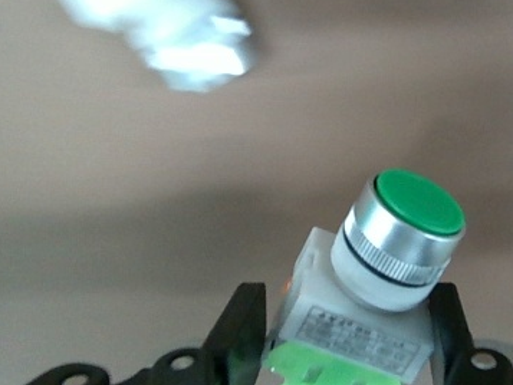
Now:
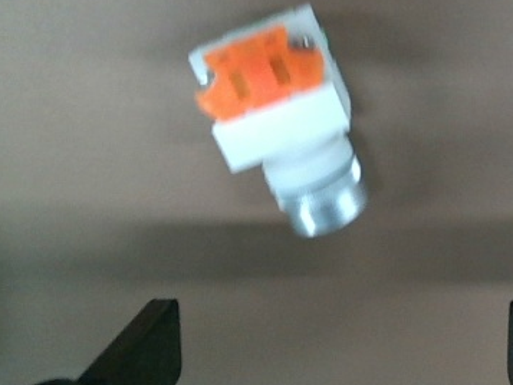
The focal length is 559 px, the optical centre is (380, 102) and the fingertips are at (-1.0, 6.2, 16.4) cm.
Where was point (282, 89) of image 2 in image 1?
out of view
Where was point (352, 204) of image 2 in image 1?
[238, 62]
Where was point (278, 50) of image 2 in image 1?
out of view
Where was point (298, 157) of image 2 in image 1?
[159, 9]
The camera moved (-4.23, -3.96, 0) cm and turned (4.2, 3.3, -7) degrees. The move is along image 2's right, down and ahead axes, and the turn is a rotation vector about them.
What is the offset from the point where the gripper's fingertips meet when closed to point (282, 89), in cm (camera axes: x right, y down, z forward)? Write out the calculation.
Match in image 1: out of view, so can't triangulate
Depth: about 15.1 cm
Right of the camera = (x - centre x) * depth / focal length = (282 - 380) * 15.1 / 559 = -2.6 cm
Down from the camera = (y - centre y) * depth / focal length = (89 - 102) * 15.1 / 559 = -0.4 cm
From the fingertips = (right, down, depth) - fingertips = (-2.6, -0.4, 15.1) - (-1.0, 6.2, 16.4) = (-1.6, -6.6, -1.3) cm
Is that point where the fingertips would close? no
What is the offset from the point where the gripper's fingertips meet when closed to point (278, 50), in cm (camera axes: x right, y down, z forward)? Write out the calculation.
Match in image 1: out of view, so can't triangulate
Depth: about 15.2 cm
Right of the camera = (x - centre x) * depth / focal length = (278 - 380) * 15.2 / 559 = -2.8 cm
Down from the camera = (y - centre y) * depth / focal length = (50 - 102) * 15.2 / 559 = -1.4 cm
From the fingertips = (right, down, depth) - fingertips = (-2.8, -1.4, 15.2) - (-1.0, 6.2, 16.4) = (-1.8, -7.6, -1.2) cm
Is that point where the fingertips would close? no
